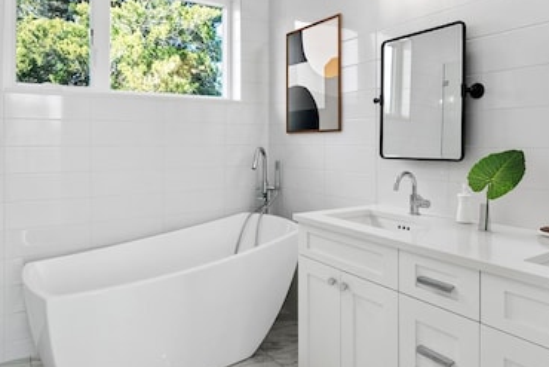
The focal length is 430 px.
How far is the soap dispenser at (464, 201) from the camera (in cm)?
172.3
